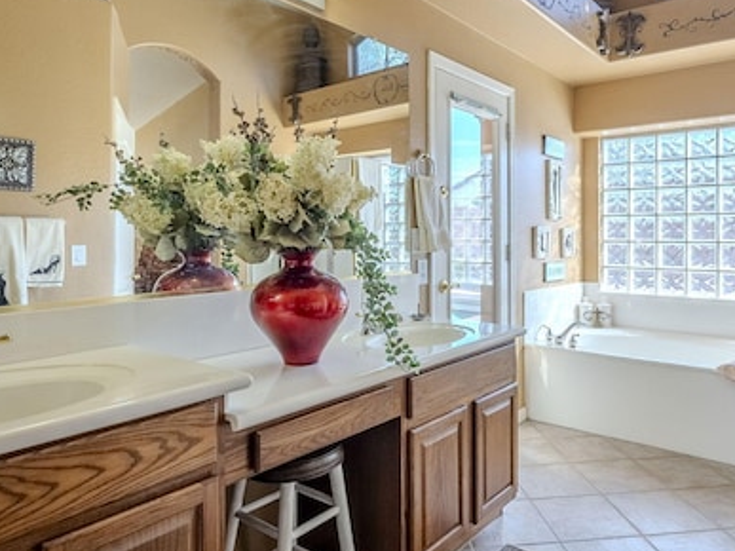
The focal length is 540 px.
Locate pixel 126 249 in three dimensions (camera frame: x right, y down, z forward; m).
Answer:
(-0.68, -0.08, 1.60)

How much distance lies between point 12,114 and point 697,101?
151 inches

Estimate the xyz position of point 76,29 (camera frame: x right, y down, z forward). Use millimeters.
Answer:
(-765, -657, 1440)

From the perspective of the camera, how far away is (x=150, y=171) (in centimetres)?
161

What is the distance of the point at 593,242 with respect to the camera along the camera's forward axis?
4232 mm

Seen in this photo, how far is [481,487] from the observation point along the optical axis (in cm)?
210

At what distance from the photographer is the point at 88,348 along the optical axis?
1.49 meters

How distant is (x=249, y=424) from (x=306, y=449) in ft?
0.79

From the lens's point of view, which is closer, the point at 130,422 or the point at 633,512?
the point at 130,422

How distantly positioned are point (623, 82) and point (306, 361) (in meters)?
3.41

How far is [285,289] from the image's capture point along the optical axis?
1.60 metres

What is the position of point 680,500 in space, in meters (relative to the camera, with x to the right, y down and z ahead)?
(1.52, 1.08, 2.58)

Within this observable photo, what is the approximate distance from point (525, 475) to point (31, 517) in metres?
2.49

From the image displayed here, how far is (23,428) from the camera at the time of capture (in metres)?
0.91

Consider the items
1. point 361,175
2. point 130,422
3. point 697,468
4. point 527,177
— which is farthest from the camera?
point 527,177

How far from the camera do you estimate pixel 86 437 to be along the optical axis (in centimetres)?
100

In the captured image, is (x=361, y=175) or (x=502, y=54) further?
(x=502, y=54)

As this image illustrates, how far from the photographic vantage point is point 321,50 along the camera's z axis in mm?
2074

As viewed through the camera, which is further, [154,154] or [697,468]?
[697,468]

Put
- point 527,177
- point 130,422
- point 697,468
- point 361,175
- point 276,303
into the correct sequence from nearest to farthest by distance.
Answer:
point 130,422 < point 276,303 < point 361,175 < point 697,468 < point 527,177

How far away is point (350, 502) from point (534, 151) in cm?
258

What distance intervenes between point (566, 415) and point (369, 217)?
6.86 ft

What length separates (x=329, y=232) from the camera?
160cm
